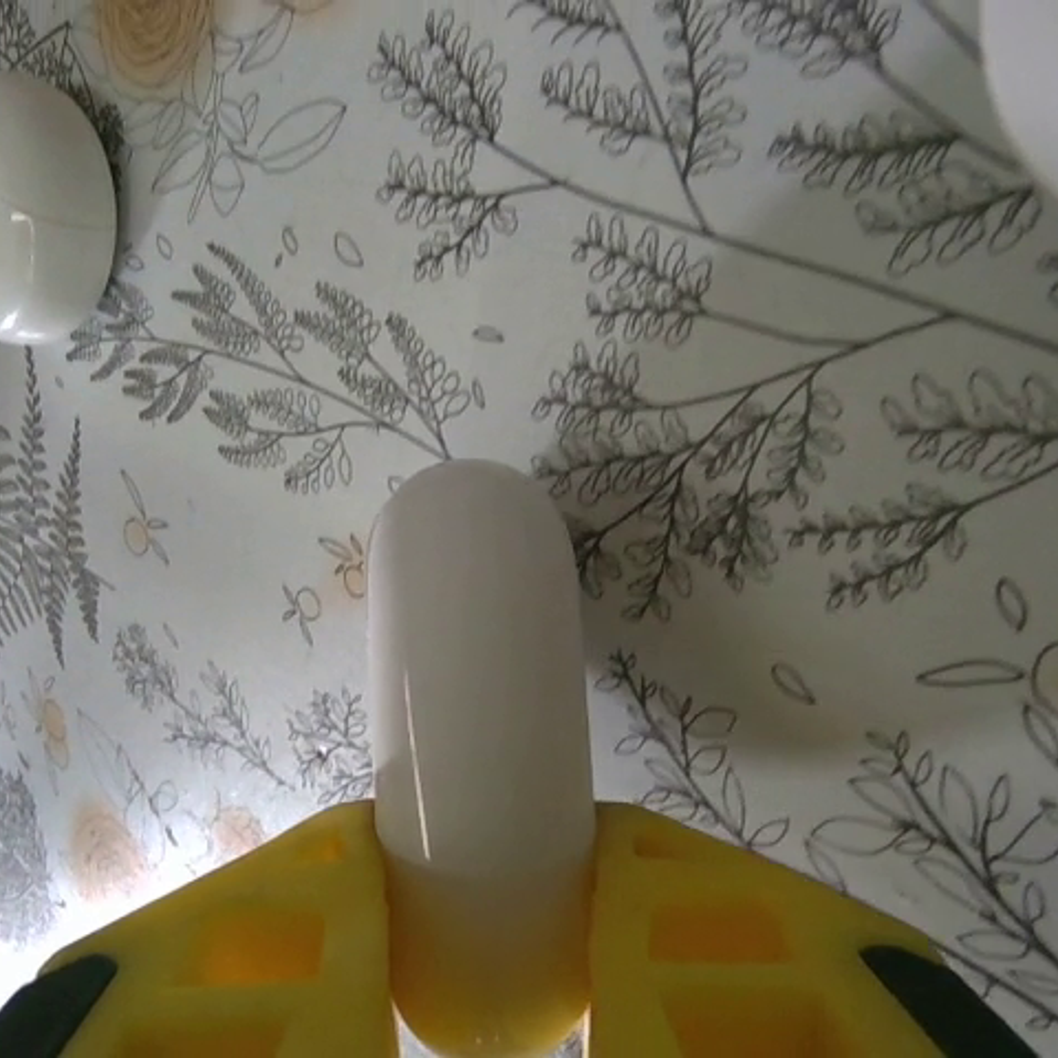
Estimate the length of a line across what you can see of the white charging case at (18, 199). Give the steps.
Real size ≈ 4.8 cm
Opposite edges: (18, 73), (18, 342)
Size in pixels = 342 - 73 = 269 px
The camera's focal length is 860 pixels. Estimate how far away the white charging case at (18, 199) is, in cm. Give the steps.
Depth = focal length × real size / size in pixels = 860 × 4.8 / 269 = 15.3 cm
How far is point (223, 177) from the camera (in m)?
0.14
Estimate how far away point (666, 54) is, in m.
0.10
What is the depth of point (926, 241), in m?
0.08
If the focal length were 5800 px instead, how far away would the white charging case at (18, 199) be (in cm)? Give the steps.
Depth = focal length × real size / size in pixels = 5800 × 4.8 / 269 = 103.5 cm
